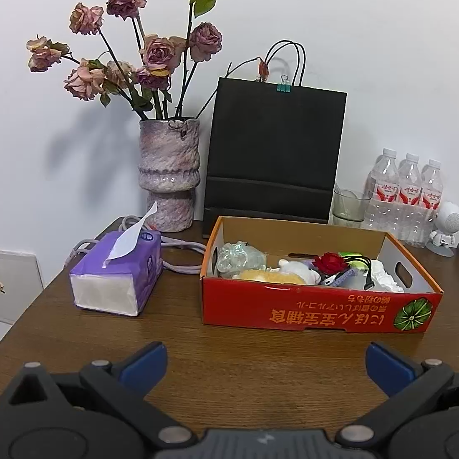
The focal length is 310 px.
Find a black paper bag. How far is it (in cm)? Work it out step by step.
Location: (274, 150)
Edges: (207, 155), (336, 172)
Size in the image = sqrt((336 - 207)**2 + (172 - 155)**2) = 130 px
Physical size ~ 25.6 cm
Depth = focal length * physical size / size in the image = 310 * 25.6 / 130 = 61.0 cm
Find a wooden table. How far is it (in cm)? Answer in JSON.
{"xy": [262, 363], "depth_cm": 35.4}
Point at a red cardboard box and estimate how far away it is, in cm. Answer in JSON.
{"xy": [320, 313], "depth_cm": 39.6}
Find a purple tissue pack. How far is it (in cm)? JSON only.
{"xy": [118, 276], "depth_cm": 36.6}
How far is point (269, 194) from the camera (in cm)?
62.1
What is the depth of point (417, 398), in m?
0.071
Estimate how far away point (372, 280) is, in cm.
48.3
